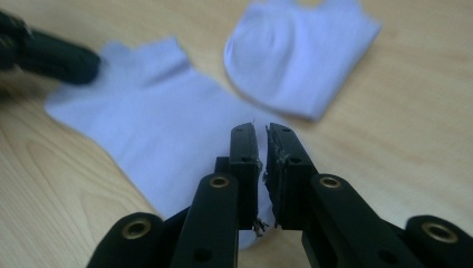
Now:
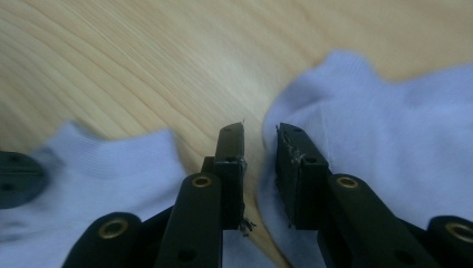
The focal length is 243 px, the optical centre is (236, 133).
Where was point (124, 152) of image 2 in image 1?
[145, 53]
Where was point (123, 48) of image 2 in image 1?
[139, 11]
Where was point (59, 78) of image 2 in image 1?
[98, 29]
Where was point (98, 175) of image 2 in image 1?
[129, 67]
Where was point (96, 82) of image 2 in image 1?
[123, 29]
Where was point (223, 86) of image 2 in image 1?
[206, 24]
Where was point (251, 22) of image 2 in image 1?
out of view
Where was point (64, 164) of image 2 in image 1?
[107, 65]
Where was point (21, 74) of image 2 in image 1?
[72, 29]
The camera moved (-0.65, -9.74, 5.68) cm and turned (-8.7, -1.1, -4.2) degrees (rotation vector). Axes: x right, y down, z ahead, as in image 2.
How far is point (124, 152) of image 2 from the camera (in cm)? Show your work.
In image 1: (145, 53)
Lens distortion: small
Corrected for the turn = (145, 53) rotated by (8.7, 1.1, 4.2) degrees = (152, 3)
Parallax in y = 3 - 152 = -149 px
Pixels from centre = 3 - 133 = -130 px
Depth = (focal length * move down - pixels from centre * move ahead) / parallax = (243 * (-9.74) - (-130) * 5.68) / (-149) = (-2366.82 - (-738.4)) / (-149) = -1628.42 / (-149) = 10.9 cm
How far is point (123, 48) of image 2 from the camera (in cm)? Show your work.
In image 1: (139, 11)
Lens distortion: small
Corrected for the turn = (139, 11) rotated by (8.7, 1.1, 4.2) degrees = (147, -46)
Parallax in y = -46 - 48 = -94 px
Pixels from centre = -46 - 133 = -179 px
Depth = (focal length * move down - pixels from centre * move ahead) / parallax = (243 * (-9.74) - (-179) * 5.68) / (-94) = (-2366.82 - (-1016.72)) / (-94) = -1350.1 / (-94) = 14.4 cm
